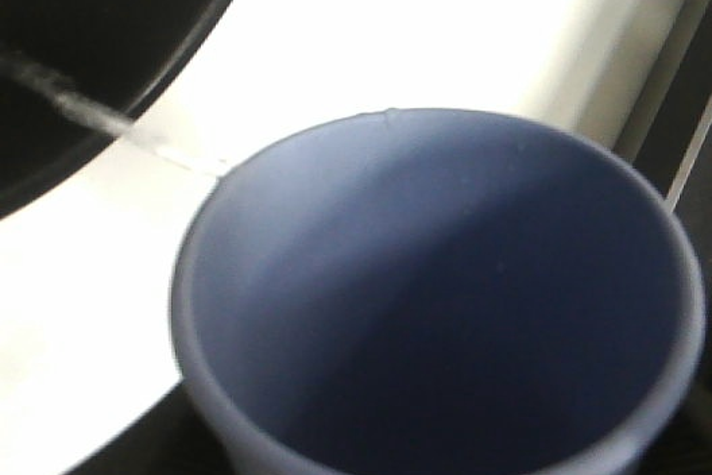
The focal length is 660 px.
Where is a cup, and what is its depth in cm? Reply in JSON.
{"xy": [438, 342], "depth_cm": 15.7}
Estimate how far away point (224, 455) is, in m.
0.100
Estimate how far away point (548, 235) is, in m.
0.134
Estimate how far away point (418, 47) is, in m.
0.386
